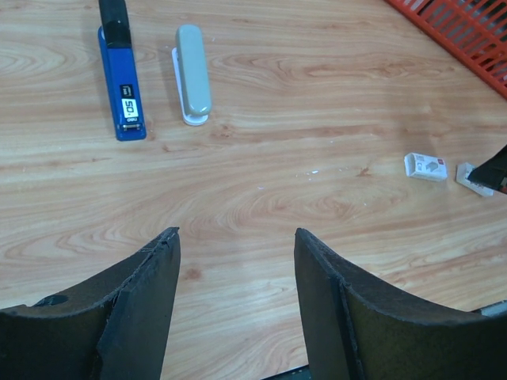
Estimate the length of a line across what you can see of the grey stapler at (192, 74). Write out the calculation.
True size ~ 11.1 cm
Edges: (183, 24), (201, 124)
Apparent size = sqrt((201 - 183)**2 + (124 - 24)**2) = 102 px
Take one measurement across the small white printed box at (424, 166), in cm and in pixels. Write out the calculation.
True size ~ 6.0 cm
Edges: (404, 163), (447, 170)
Apparent size = sqrt((447 - 404)**2 + (170 - 163)**2) = 44 px
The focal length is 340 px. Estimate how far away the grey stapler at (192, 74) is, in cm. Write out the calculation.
Depth = focal length * true size / apparent size = 340 * 11.1 / 102 = 37.0 cm
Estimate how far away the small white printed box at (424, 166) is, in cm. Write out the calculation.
Depth = focal length * true size / apparent size = 340 * 6.0 / 44 = 46.4 cm
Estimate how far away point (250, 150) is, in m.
0.417
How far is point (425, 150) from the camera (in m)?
0.502
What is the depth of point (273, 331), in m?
0.360
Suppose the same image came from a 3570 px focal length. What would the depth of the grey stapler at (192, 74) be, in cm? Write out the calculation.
Depth = focal length * true size / apparent size = 3570 * 11.1 / 102 = 388.5 cm
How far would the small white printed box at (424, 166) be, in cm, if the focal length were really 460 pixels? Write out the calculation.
Depth = focal length * true size / apparent size = 460 * 6.0 / 44 = 62.7 cm
